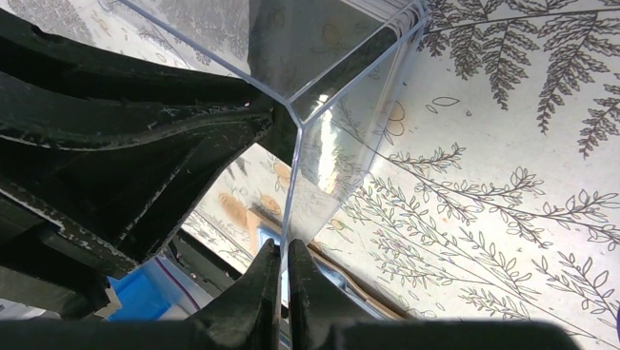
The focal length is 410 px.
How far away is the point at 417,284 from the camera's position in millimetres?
219

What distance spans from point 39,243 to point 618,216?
17.1 centimetres

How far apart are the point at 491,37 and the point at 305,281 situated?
84 mm

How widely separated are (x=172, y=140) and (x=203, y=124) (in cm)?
1.1

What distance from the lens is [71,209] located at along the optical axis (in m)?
0.108

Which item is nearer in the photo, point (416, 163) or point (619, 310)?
point (619, 310)

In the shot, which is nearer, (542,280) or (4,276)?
(4,276)

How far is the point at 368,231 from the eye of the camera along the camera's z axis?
0.713 feet

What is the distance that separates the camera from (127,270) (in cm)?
14.3

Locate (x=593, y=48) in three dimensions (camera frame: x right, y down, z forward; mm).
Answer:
(69, -31, 104)

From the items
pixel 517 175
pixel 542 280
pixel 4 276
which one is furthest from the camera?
pixel 542 280

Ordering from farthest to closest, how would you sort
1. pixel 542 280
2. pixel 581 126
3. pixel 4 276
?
pixel 542 280 → pixel 581 126 → pixel 4 276

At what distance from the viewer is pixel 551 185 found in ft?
0.440

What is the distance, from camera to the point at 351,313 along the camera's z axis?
3.10 inches

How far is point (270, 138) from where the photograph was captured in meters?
0.178

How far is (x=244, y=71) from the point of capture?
194 millimetres

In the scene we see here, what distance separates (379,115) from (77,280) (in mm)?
117

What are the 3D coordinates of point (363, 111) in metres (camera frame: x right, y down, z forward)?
(0.018, -0.021, 0.143)

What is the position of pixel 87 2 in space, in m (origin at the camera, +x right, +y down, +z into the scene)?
(-0.143, -0.111, 0.260)

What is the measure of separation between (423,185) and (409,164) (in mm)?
11

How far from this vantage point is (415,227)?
0.191m

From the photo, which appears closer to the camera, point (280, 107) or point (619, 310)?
point (619, 310)

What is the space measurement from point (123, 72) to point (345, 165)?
0.088 m
